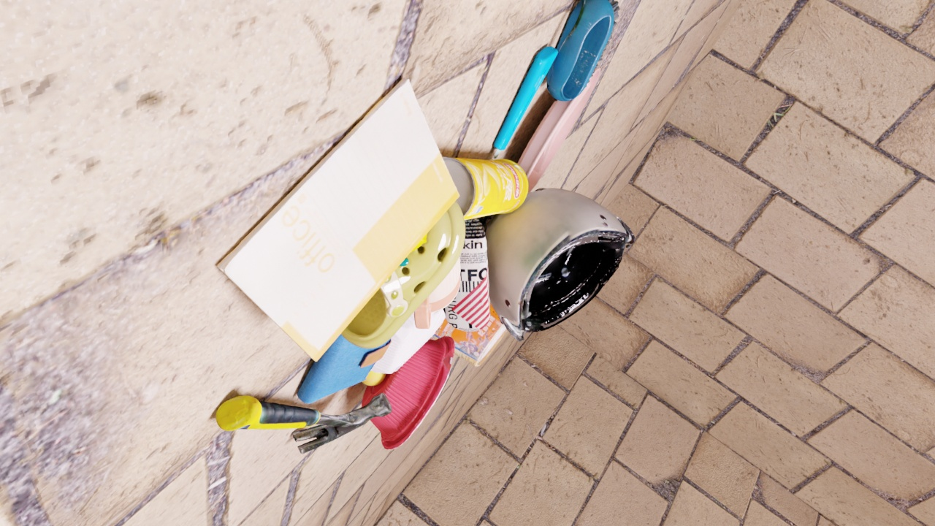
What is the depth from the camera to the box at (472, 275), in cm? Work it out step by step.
Opposite edges: (466, 220), (471, 331)
Real size across the line of sight ≈ 14.6 cm
Size in pixels = √((471 − 466)² + (331 − 220)²) = 111 px
Focal length ≈ 670 px
Depth = focal length × real size ÷ size in pixels = 670 × 14.6 ÷ 111 = 88.1 cm
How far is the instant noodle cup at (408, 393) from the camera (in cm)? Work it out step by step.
Opposite edges: (362, 405), (451, 338)
Real size across the line of sight ≈ 16.7 cm
Size in pixels = √((451 − 362)² + (405 − 338)²) = 111 px
Depth = focal length × real size ÷ size in pixels = 670 × 16.7 ÷ 111 = 100.8 cm
